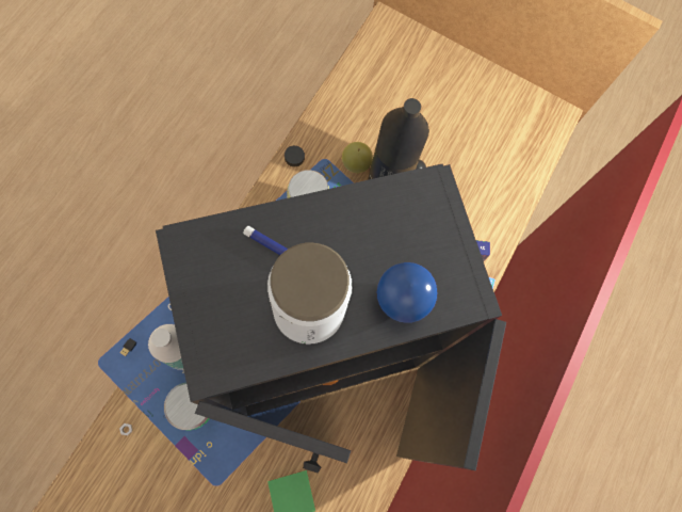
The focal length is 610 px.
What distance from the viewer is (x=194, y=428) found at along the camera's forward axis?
3.652 feet

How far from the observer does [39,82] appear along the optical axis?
231.1 cm

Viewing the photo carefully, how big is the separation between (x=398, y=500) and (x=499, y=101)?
1212 mm

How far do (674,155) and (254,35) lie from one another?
5.737 feet

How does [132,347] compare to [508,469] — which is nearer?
[508,469]

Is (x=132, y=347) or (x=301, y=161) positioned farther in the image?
(x=301, y=161)

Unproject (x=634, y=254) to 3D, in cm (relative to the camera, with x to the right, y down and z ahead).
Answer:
(111.4, -0.6, 225.0)

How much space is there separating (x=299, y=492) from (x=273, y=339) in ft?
1.791

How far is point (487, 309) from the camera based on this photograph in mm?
706

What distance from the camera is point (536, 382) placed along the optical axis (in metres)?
1.157

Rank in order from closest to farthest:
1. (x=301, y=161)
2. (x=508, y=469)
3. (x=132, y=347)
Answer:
(x=508, y=469), (x=132, y=347), (x=301, y=161)

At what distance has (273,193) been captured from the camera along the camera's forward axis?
1.287 m

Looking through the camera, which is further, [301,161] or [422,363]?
[301,161]

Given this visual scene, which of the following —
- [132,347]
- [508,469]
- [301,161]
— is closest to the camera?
[508,469]

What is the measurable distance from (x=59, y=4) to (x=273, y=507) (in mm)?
2155

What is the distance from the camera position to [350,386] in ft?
3.832

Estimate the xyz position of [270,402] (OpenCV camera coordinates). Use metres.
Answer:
(-0.132, 0.274, 1.147)

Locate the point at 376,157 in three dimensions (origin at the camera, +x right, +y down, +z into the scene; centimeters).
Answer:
(6.9, -18.9, 116.7)

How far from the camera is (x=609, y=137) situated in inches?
94.15

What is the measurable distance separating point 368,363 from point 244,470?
0.373 metres

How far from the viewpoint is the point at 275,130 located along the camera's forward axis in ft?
7.583

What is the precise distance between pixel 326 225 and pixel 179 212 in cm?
157.6

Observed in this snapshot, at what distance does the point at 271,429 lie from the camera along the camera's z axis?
0.655m
